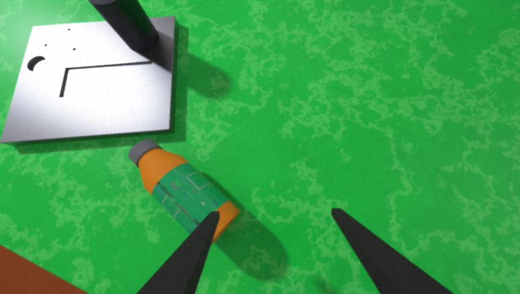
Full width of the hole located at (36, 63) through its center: 2.5 centimeters
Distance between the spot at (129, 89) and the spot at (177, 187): 15.5 centimeters
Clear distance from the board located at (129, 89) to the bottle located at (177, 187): 1.6 centimeters
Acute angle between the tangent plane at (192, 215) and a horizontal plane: 12°
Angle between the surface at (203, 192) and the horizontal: 42°
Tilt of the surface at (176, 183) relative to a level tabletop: 13°
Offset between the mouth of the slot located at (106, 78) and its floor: 0.3 centimeters
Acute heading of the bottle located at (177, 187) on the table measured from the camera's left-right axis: 41°
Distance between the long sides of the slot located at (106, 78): 4.3 centimeters
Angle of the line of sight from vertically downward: 16°
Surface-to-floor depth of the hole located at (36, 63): 0.5 centimeters
